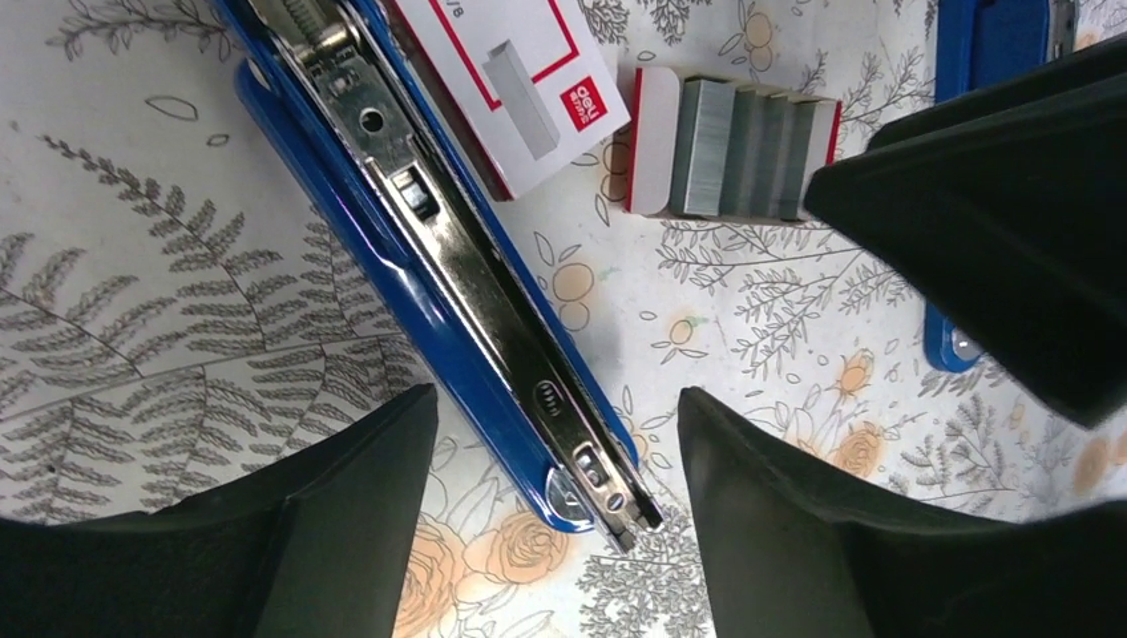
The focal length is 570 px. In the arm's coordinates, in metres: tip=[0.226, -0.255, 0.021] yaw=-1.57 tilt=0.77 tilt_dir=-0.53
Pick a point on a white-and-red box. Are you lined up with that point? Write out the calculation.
White-and-red box: pixel (518, 69)
Spot straight below the gripper: (558, 397)
Gap right in the image ~ -0.009 m
Gap up in the image ~ 0.080 m
Image right, in the arm's axes = (cos(yaw), sin(yaw)) = (cos(-1.57), sin(-1.57)) = (0.001, -1.000)
Image up, in the arm's axes = (-sin(yaw), cos(yaw)) = (1.000, 0.001)
Move = gap right * image right + gap up * image up = -0.009 * (0.001, -1.000) + 0.080 * (1.000, 0.001) = (0.080, 0.009) m
Target = tip + move = (0.226, -0.255) + (0.080, 0.009) = (0.306, -0.246) m
Distance to move = sqrt(0.080**2 + 0.009**2) = 0.081 m
Lined up (within 0.02 m)? 0.081 >= 0.02, so no
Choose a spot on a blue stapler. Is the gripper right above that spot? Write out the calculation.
Blue stapler: pixel (334, 100)
Spot straight below the gripper: (558, 397)
Gap right in the image ~ -0.050 m
Gap up in the image ~ 0.068 m
Image right, in the arm's axes = (cos(yaw), sin(yaw)) = (cos(-1.57), sin(-1.57)) = (0.001, -1.000)
Image up, in the arm's axes = (-sin(yaw), cos(yaw)) = (1.000, 0.001)
Move = gap right * image right + gap up * image up = -0.050 * (0.001, -1.000) + 0.068 * (1.000, 0.001) = (0.068, 0.050) m
Target = tip + move = (0.226, -0.255) + (0.068, 0.050) = (0.294, -0.205) m
Distance to move = sqrt(0.068**2 + 0.050**2) = 0.084 m
Lined up (within 0.02 m)? 0.084 >= 0.02, so no
